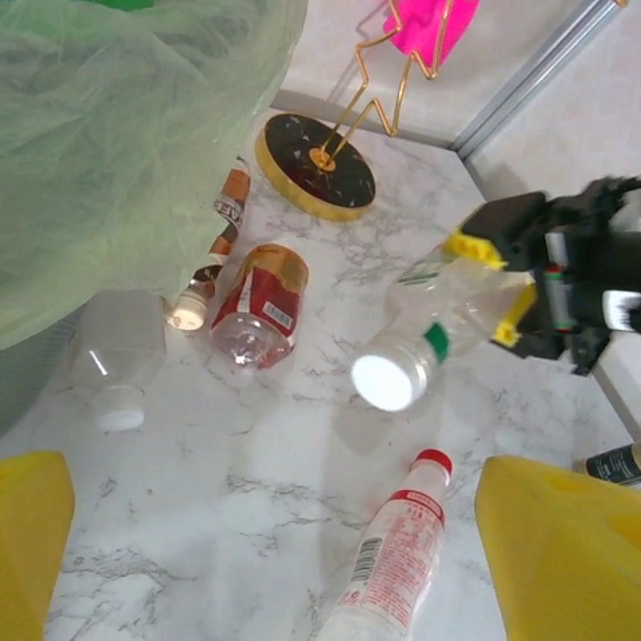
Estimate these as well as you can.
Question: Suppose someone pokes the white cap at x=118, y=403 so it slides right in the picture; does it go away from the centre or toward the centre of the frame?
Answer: toward the centre

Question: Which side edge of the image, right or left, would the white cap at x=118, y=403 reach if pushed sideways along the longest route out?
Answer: right

